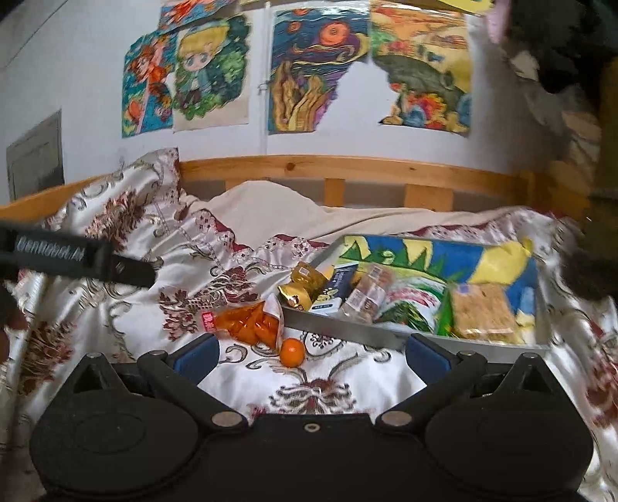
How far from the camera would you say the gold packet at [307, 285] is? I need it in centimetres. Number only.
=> 43.1
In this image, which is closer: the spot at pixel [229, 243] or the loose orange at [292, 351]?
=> loose orange at [292, 351]
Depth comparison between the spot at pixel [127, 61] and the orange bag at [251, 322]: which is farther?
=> spot at pixel [127, 61]
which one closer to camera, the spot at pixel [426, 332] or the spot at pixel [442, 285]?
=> spot at pixel [426, 332]
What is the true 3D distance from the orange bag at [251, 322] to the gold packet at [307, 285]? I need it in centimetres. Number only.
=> 11.3
